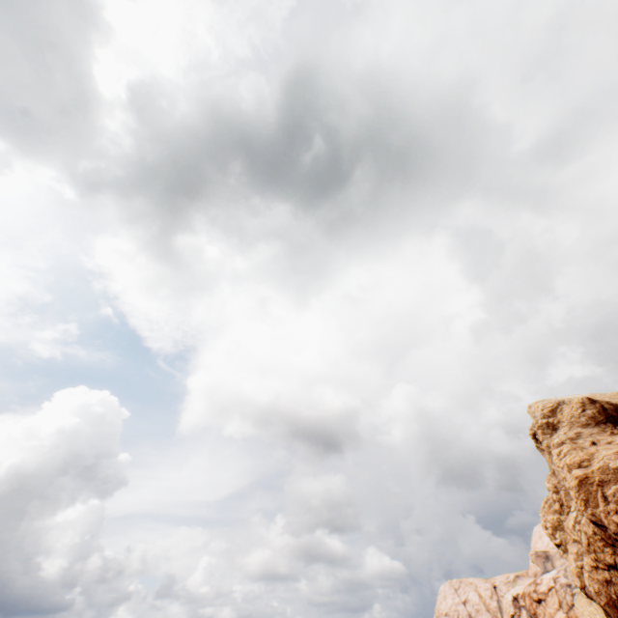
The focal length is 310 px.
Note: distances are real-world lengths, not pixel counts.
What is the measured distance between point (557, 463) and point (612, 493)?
8.48 metres

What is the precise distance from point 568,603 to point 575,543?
77.3 meters

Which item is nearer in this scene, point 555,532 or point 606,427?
point 555,532

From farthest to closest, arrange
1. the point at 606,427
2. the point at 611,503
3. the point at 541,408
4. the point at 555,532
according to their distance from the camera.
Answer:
the point at 541,408
the point at 606,427
the point at 555,532
the point at 611,503

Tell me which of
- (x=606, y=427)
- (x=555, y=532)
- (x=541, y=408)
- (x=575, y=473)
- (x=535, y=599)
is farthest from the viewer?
(x=535, y=599)

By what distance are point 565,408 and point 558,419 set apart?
4.92 ft

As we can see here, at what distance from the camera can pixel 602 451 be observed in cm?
2853

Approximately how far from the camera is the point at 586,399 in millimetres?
35344

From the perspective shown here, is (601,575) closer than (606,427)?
Yes

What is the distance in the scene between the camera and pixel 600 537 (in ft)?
79.1

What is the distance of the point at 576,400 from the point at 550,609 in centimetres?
7914

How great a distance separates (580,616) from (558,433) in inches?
2368

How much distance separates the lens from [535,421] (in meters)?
38.8

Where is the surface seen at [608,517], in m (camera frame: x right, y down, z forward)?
(22.59, 15.68, 23.28)

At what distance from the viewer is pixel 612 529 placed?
2314 centimetres

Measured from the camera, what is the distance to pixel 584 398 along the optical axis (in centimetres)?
3550

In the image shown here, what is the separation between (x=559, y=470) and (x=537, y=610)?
270 feet

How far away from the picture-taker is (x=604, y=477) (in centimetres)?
2447

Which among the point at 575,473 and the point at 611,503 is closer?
the point at 611,503

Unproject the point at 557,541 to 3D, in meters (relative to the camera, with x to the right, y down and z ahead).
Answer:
(23.44, 21.89, 29.12)

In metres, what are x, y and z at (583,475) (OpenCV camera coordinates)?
(22.63, 13.72, 25.45)

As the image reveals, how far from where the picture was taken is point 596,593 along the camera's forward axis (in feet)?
78.9

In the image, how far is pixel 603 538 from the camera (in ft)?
78.4
